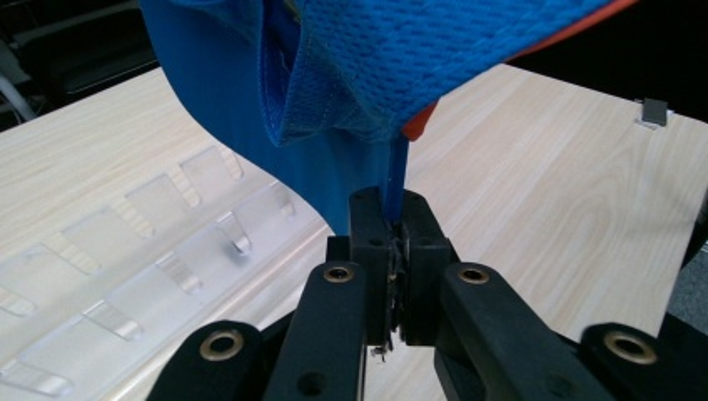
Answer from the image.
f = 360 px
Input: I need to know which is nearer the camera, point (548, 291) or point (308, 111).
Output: point (308, 111)
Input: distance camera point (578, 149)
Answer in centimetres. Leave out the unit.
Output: 33.7
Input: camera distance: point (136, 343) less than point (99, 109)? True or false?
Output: true
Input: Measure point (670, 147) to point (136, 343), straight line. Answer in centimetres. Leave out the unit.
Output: 45.6
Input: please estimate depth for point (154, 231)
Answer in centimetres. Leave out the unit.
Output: 25.6
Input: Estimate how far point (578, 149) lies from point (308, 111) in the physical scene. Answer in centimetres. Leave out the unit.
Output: 33.0
